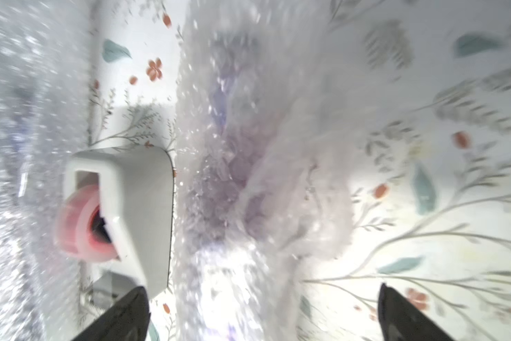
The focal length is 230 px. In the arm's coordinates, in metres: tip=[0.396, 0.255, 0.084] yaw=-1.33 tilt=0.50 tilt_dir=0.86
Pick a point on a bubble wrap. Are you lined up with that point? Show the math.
Bubble wrap: pixel (21, 78)
Going straight down, the gripper lands at: (299, 239)
Gap right in the picture ≈ -0.197 m
Gap up in the picture ≈ 0.106 m
Picture right, in the arm's axes = (cos(yaw), sin(yaw)) = (cos(-1.33), sin(-1.33)) = (0.238, -0.971)
Picture up, in the arm's axes = (-sin(yaw), cos(yaw)) = (0.971, 0.238)
Move = gap right × picture right + gap up × picture up = -0.197 × (0.238, -0.971) + 0.106 × (0.971, 0.238) = (0.056, 0.217) m
Goal = tip + move = (0.396, 0.255) + (0.056, 0.217) = (0.452, 0.472) m
Length of the move = √(0.056² + 0.217²) = 0.224 m
Lined up (within 0.02 m)? 0.224 ≥ 0.02, so no
